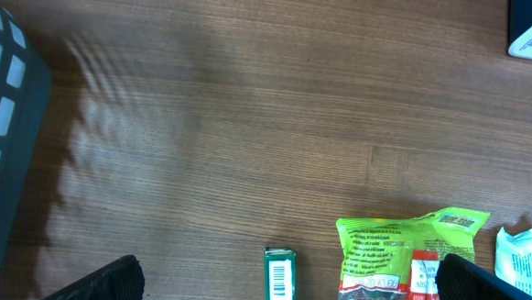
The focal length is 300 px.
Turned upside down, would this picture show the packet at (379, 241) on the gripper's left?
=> Yes
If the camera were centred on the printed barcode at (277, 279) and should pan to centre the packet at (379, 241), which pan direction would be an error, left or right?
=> Left
